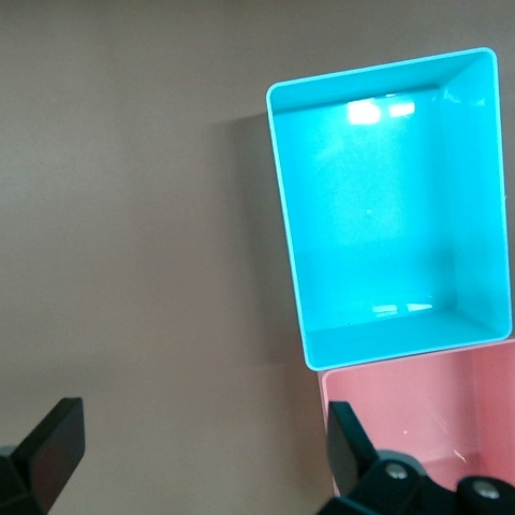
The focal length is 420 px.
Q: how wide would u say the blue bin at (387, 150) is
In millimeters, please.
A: 249 mm
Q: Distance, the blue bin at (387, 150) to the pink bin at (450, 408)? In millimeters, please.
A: 375 mm
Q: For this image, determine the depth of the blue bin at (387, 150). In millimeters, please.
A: 534 mm
